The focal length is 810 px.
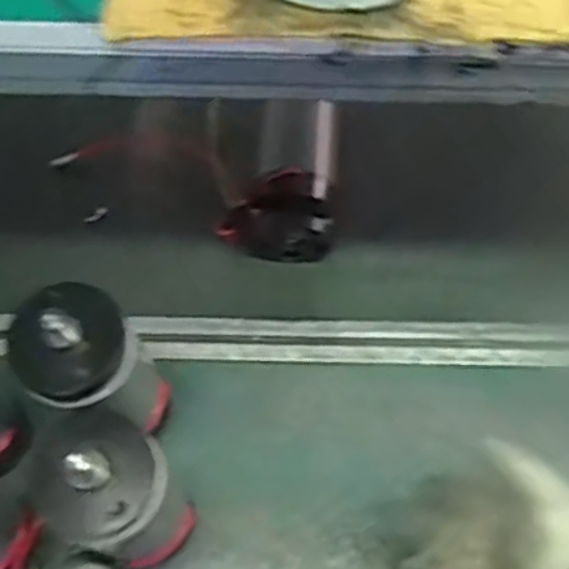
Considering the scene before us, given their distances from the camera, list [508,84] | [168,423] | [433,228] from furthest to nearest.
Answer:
[433,228], [168,423], [508,84]

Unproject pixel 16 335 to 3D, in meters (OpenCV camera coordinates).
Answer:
(-0.181, 0.034, 0.562)

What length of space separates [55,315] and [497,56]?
1.044 ft

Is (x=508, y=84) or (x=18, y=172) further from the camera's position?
(x=18, y=172)

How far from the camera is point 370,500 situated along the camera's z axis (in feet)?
2.340

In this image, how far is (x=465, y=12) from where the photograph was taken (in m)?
0.413

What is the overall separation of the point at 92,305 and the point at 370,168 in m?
0.339

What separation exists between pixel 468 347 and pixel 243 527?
10.32 inches

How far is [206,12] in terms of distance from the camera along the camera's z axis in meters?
0.418

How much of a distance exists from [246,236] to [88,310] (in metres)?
0.266

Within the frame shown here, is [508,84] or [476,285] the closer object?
[508,84]

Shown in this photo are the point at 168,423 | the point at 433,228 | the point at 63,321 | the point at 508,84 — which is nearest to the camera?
the point at 508,84

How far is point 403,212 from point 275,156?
0.140 meters

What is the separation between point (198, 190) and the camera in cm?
86.9

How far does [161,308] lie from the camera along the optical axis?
2.788 feet

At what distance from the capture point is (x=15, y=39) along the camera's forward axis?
442mm

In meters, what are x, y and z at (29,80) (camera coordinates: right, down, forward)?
(-0.144, -0.116, 0.464)

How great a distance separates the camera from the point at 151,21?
1.362 ft

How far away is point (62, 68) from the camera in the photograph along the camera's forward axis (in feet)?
1.494

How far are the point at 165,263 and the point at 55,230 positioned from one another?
117 mm

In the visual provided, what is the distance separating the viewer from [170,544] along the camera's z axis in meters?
0.661

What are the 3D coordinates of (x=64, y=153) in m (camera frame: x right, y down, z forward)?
(-0.230, -0.137, 0.861)

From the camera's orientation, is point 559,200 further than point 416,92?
Yes
